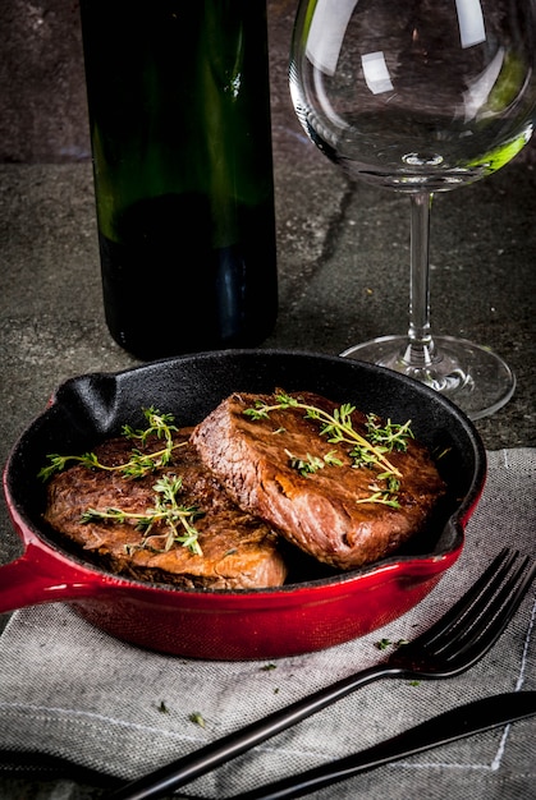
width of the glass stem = 9 millimetres
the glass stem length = 78 millimetres
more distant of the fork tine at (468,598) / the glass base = the glass base
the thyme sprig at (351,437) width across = 22 millimetres
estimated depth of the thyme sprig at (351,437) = 660 millimetres
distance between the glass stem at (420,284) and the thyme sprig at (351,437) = 150 millimetres
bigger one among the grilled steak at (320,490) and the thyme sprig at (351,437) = the grilled steak
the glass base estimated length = 78 millimetres
